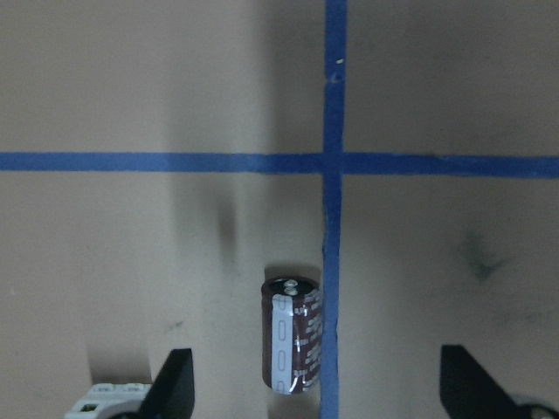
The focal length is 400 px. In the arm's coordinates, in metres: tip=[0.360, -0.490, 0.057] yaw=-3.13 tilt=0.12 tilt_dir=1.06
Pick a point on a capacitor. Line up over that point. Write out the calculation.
Capacitor: pixel (293, 335)
Spot straight below the gripper: (311, 312)
Offset right in the image ≈ -0.009 m
Offset up in the image ≈ -0.010 m
Image right, in the arm's axes = (cos(yaw), sin(yaw)) = (cos(-3.13), sin(-3.13)) = (-1.000, -0.012)
Image up, in the arm's axes = (-sin(yaw), cos(yaw)) = (0.012, -1.000)
Move = offset right × image right + offset up × image up = -0.009 × (-1.000, -0.012) + (-0.010) × (0.012, -1.000) = (0.009, 0.010) m
New position = tip + move = (0.360, -0.490) + (0.009, 0.010) = (0.369, -0.480) m
Distance to move = √(0.009² + 0.010²) = 0.013 m
Lined up to begin with (within 0.02 m)? 0.013 < 0.02, so yes
